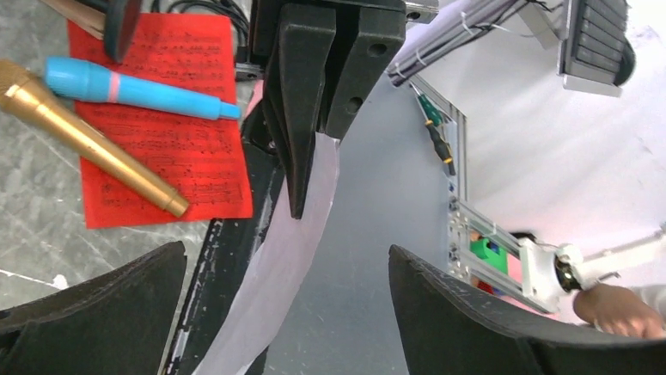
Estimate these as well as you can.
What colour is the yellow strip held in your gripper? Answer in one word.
Pink
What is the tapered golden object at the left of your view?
A toy microphone
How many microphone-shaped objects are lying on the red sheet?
Two
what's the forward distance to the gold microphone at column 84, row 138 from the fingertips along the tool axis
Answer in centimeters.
22.3 centimetres
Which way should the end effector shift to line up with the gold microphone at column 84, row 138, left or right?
left
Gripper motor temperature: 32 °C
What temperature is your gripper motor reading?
32 °C
